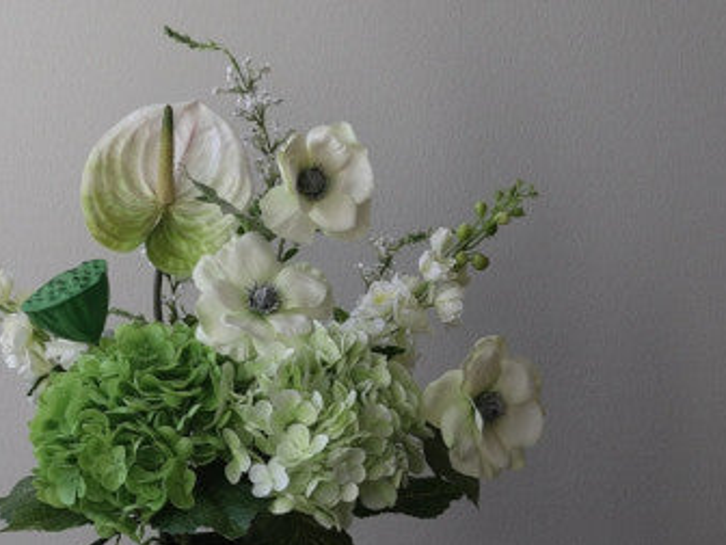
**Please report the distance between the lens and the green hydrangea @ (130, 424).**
1.65 m.

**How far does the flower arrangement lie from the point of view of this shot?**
1.66 m.

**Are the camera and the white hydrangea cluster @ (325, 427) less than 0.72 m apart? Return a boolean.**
False

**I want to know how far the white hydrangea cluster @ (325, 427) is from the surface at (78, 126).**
0.73 m.

